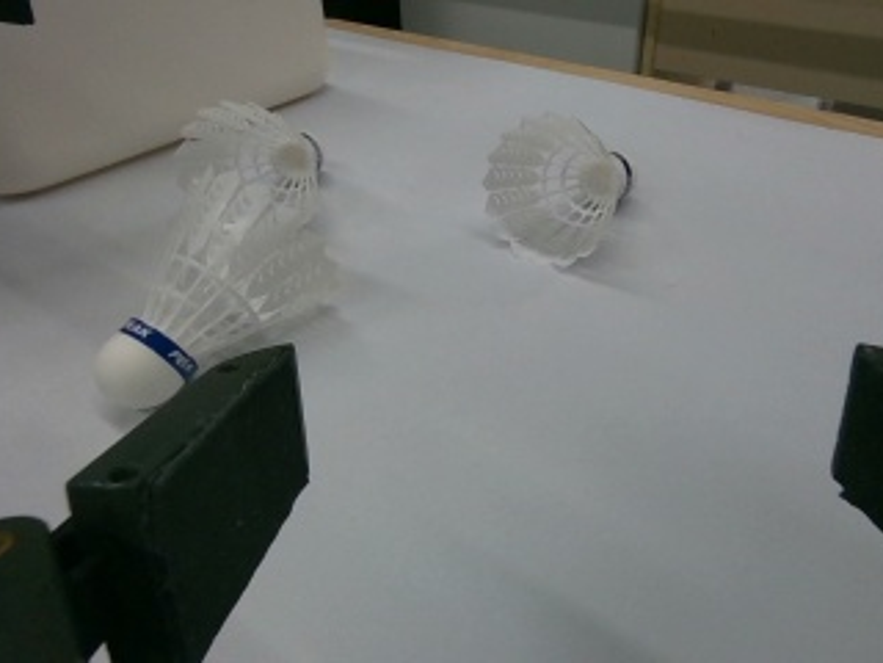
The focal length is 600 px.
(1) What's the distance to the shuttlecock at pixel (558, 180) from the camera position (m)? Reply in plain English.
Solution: The shuttlecock at pixel (558, 180) sits 0.258 metres from the camera.
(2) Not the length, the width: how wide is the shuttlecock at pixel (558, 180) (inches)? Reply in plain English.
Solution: The width of the shuttlecock at pixel (558, 180) is 2.4 inches.
